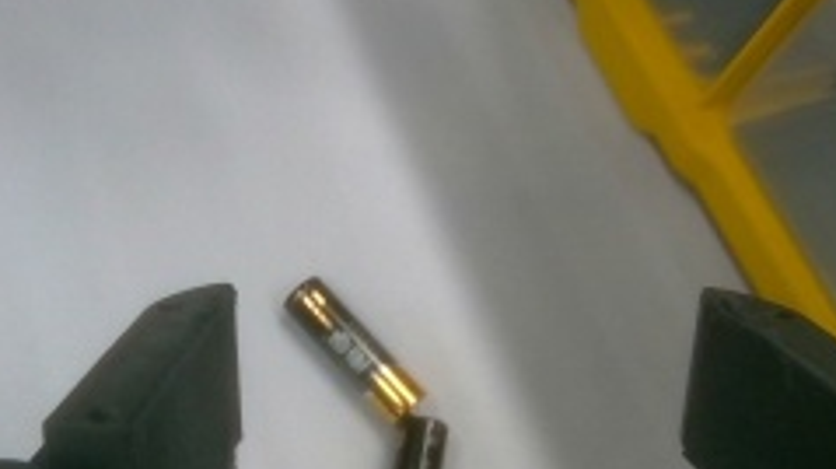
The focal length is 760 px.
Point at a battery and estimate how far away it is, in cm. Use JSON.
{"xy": [351, 344], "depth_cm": 21.4}
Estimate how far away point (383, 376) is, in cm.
21.2
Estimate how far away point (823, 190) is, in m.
0.233
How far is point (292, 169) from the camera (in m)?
0.250
